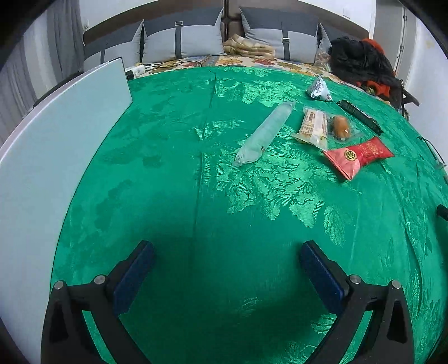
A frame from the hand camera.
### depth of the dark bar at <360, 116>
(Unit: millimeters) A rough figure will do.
The camera is 231 millimetres from the dark bar at <360, 116>.

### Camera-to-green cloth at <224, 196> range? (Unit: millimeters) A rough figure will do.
Its depth is about 137 millimetres.

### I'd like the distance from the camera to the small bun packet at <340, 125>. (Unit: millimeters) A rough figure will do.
About 185 millimetres.

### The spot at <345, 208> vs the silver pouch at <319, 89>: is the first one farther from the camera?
no

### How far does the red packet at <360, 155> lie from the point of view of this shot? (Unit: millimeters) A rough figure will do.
138 millimetres, roughly.

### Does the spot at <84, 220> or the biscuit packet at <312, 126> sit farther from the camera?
That's the biscuit packet at <312, 126>.

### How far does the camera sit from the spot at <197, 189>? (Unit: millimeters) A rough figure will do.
Its depth is about 142 millimetres.

